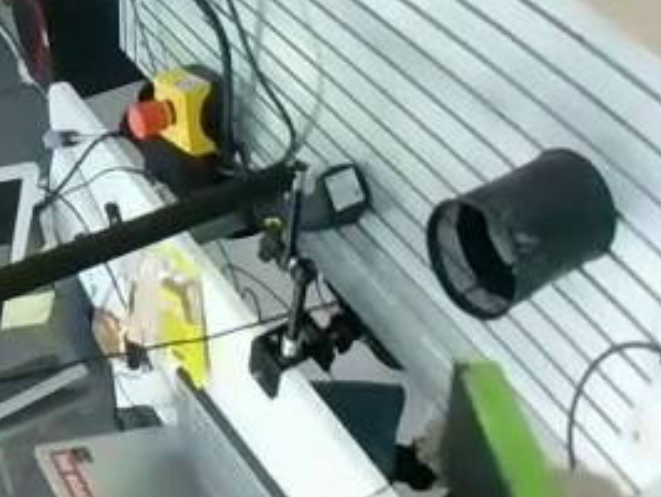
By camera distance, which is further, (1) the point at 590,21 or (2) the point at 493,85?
(2) the point at 493,85

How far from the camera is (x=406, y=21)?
0.67m

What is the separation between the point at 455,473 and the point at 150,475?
106.1cm

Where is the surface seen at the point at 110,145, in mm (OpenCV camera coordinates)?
(-249, -117, 988)

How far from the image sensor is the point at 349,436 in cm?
79.4

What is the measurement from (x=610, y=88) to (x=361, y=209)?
0.30 m

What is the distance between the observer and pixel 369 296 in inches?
33.54

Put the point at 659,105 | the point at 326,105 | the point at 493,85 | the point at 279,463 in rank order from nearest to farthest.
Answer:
the point at 659,105, the point at 493,85, the point at 326,105, the point at 279,463

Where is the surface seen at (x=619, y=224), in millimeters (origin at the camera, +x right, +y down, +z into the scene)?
(191, -12, 568)

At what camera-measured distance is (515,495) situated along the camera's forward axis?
0.362ft

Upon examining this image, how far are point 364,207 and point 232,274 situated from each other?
0.20 m

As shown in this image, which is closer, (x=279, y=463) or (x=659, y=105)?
(x=659, y=105)

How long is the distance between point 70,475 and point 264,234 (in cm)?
45.4

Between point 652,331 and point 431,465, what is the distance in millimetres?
280

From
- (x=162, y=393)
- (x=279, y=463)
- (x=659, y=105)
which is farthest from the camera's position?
(x=162, y=393)

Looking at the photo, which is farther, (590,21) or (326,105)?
(326,105)

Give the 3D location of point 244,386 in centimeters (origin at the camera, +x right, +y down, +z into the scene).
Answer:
(-8.5, 14.2, 90.7)

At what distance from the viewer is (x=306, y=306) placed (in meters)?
0.88

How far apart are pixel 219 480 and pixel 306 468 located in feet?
0.82

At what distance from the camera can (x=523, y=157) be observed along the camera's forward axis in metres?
0.62

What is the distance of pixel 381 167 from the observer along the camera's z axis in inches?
30.15

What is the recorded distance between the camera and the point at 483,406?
0.426ft

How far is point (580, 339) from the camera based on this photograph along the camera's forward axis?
2.095ft
